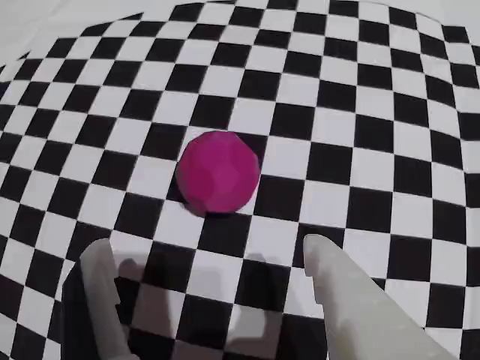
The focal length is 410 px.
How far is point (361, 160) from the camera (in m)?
0.187
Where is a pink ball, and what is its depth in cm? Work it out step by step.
Pixel: (217, 174)
Edges: (175, 171), (259, 171)
Span in the image = 259 − 175 = 84 px
Actual span ≈ 3.4 cm
Depth = focal length × actual span ÷ span in the image = 410 × 3.4 ÷ 84 = 16.6 cm
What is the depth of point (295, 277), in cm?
16.2
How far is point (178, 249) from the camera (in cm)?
16.8
